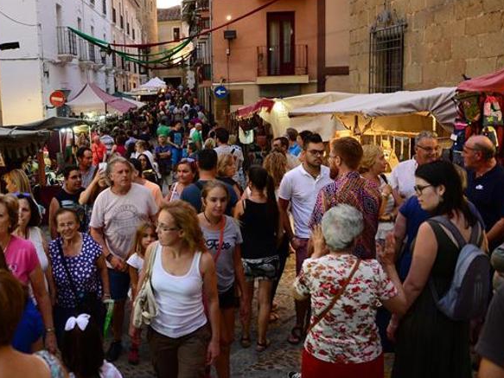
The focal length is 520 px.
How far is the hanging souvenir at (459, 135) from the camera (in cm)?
577.0
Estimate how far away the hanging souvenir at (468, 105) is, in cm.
547.3
